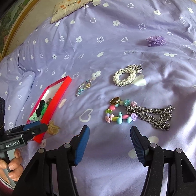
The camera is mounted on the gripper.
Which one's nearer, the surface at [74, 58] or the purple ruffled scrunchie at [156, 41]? purple ruffled scrunchie at [156, 41]
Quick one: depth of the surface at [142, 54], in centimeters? 24.4
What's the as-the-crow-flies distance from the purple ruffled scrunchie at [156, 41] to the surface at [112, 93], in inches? 10.4
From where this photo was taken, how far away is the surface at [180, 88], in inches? 4.7
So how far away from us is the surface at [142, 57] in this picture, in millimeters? 237
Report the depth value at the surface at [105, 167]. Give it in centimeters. 10.1
